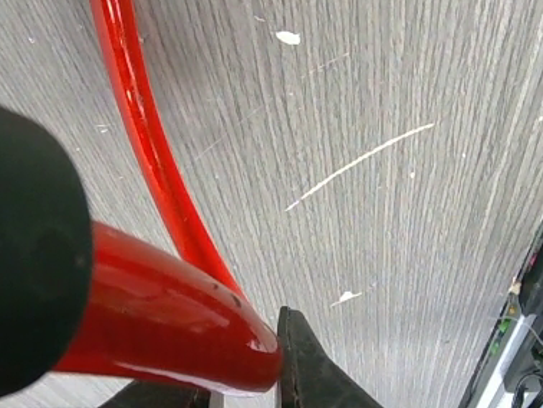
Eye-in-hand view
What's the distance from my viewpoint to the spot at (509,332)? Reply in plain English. I'd say 394 millimeters.
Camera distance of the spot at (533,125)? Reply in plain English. It's 237 millimeters away.
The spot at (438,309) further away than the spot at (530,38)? Yes
